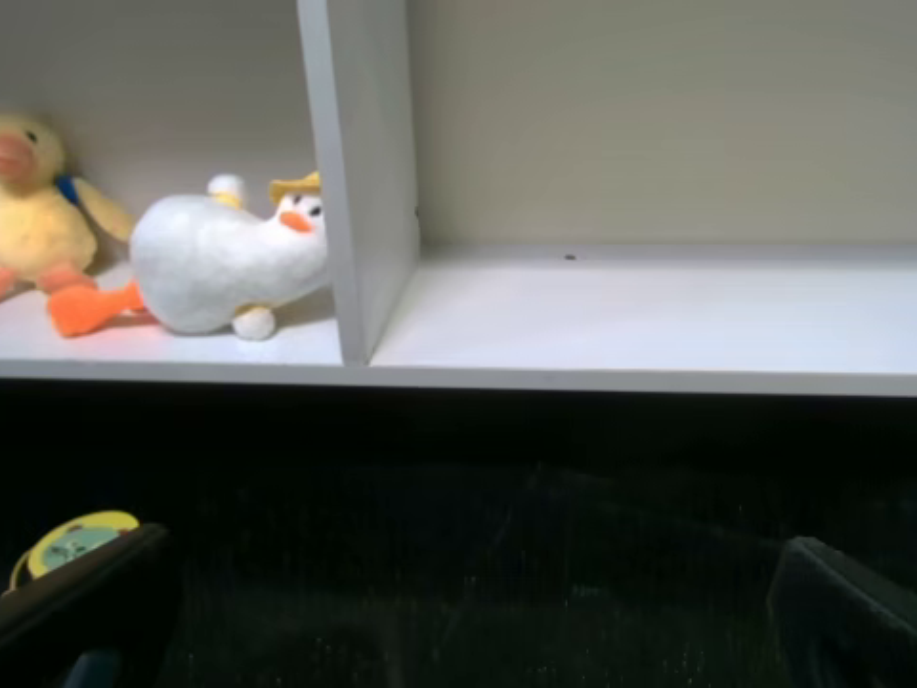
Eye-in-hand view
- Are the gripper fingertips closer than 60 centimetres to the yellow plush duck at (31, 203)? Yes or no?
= yes
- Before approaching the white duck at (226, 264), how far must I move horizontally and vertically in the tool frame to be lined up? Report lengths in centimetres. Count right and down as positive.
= -13.8, 4.4
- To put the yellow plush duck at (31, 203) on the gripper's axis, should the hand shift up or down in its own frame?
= down
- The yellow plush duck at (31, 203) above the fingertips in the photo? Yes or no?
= yes
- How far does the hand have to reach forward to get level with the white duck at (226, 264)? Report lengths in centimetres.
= 24.0
